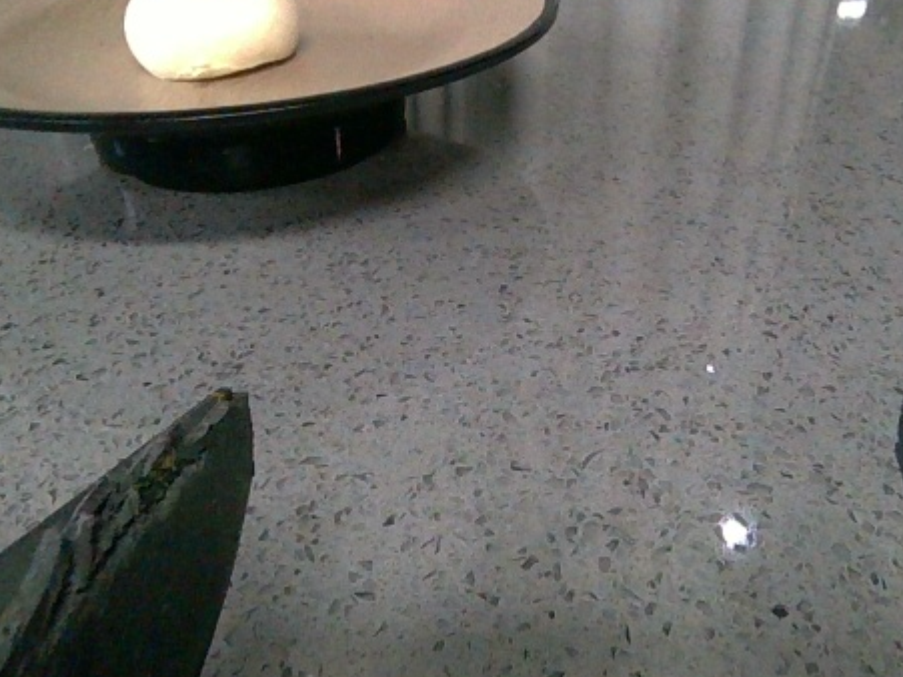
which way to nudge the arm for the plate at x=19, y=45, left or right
Confirmed: left.
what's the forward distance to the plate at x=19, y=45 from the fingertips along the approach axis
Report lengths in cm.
The plate at x=19, y=45: 20.7 cm.
